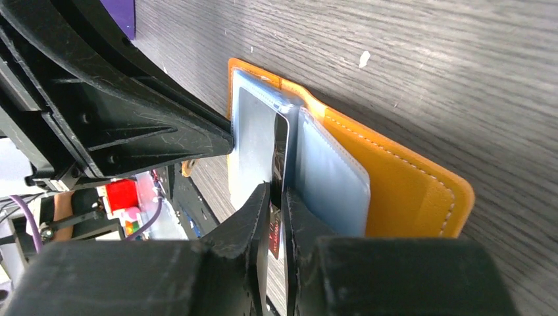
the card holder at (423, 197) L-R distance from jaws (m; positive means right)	0.048
